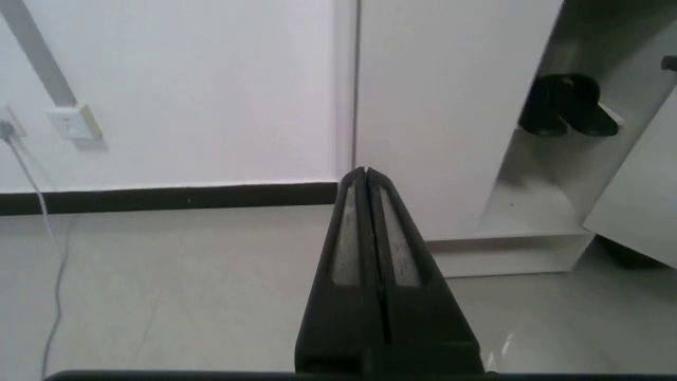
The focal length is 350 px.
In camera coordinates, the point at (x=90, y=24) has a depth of 55 cm.
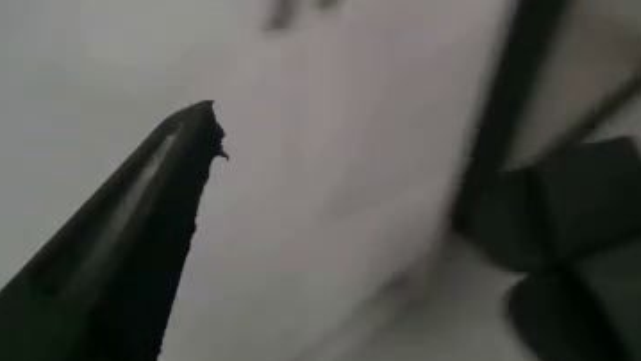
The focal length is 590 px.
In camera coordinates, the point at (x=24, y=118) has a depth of 24 cm.
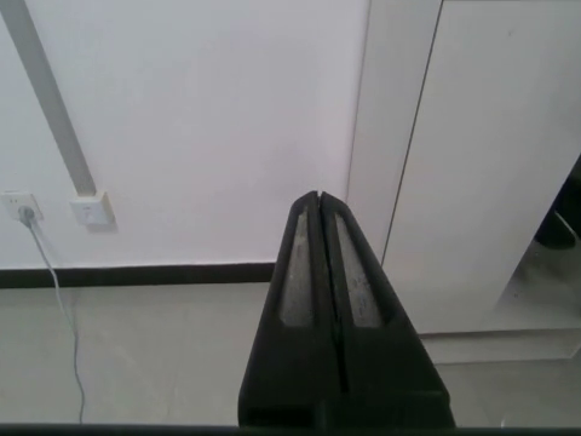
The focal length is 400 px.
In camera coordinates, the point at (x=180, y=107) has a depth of 65 cm.
